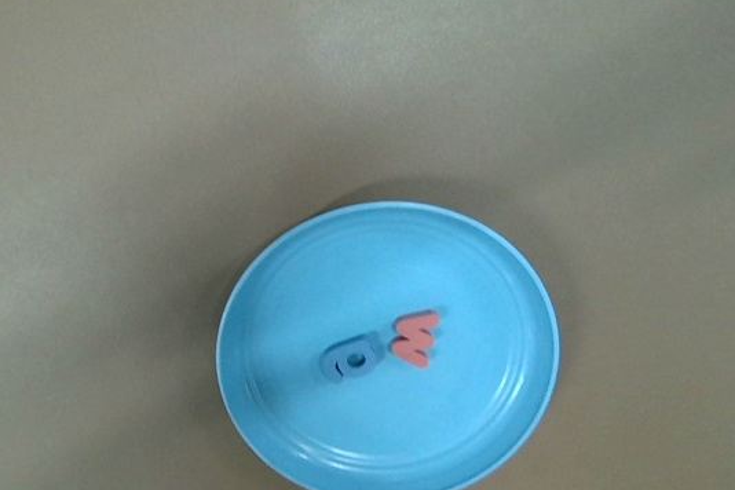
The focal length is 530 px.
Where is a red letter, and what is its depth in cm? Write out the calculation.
Position in the image: (414, 336)
Edge pixels: (406, 361), (420, 311)
Size in pixels = √((420 − 406)² + (361 − 311)²) = 52 px
True size ≈ 3.2 cm
Depth = focal length × true size / size in pixels = 530 × 3.2 / 52 = 32.6 cm
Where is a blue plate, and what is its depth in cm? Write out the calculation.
Position in the image: (471, 398)
Edge pixels: (216, 353), (559, 353)
Size in pixels = 559 − 216 = 343 px
True size ≈ 19.5 cm
Depth = focal length × true size / size in pixels = 530 × 19.5 / 343 = 30.1 cm
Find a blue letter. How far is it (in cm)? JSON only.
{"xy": [350, 359], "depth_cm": 32.8}
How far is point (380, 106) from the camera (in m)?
0.277
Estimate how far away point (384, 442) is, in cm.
35.0
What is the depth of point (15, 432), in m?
0.366
